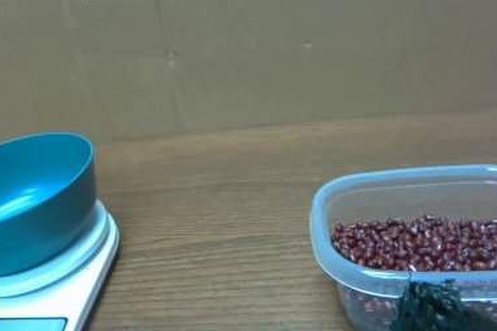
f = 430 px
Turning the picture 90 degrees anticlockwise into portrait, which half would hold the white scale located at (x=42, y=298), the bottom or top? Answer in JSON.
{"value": "bottom"}

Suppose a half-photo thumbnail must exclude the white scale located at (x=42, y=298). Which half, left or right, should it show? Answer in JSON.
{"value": "right"}

